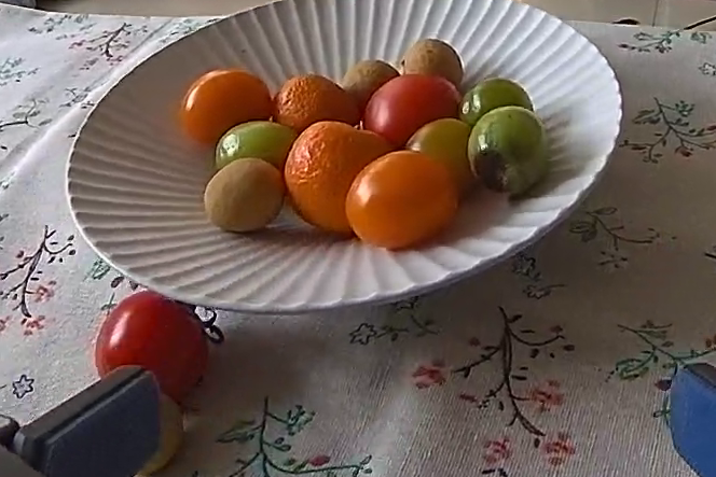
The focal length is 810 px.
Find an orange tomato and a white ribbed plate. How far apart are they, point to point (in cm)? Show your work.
Orange tomato: at (405, 195), depth ≈ 24.6 cm
White ribbed plate: at (136, 180), depth ≈ 28.9 cm
Offset across the image ≈ 10.2 cm
Depth offset = 28.9 − 24.6 = 4.3 cm
Distance = √(offset across the image² + depth offset²) = √(10.2² + 4.3²) = 11.1 cm
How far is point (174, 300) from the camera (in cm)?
24.3
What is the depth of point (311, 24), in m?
0.368
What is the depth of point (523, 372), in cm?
23.5
